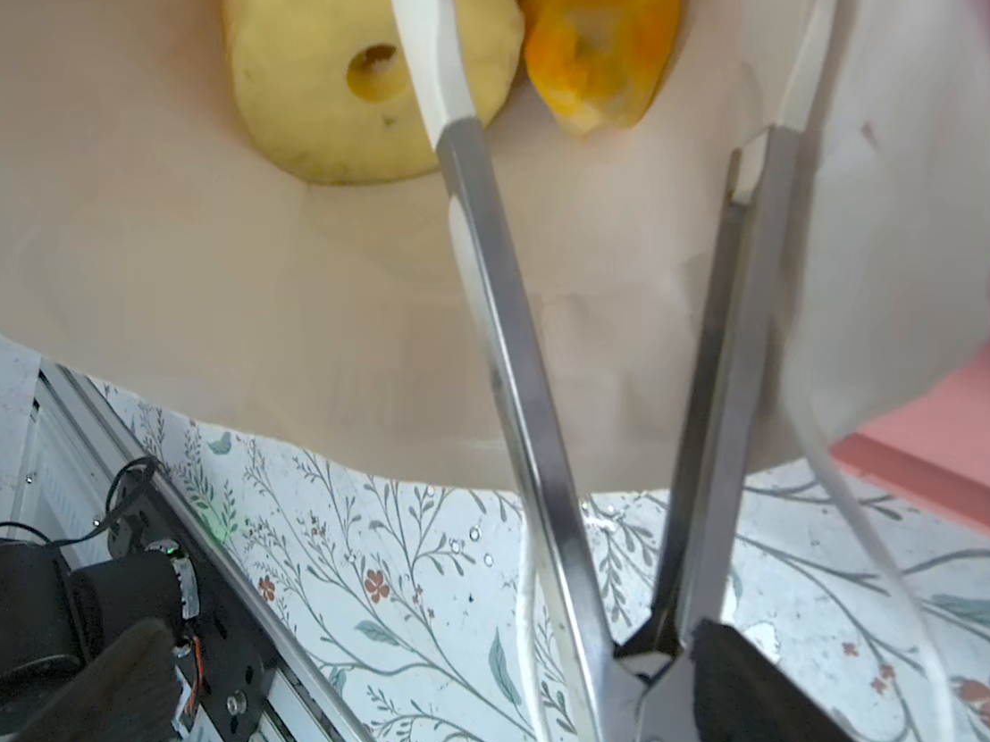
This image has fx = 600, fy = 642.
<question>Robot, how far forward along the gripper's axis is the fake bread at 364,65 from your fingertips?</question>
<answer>113 millimetres.</answer>
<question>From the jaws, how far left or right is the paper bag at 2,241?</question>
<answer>91 millimetres left.</answer>
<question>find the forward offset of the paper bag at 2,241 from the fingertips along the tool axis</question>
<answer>60 millimetres.</answer>
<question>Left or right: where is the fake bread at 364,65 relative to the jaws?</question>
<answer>Left.</answer>
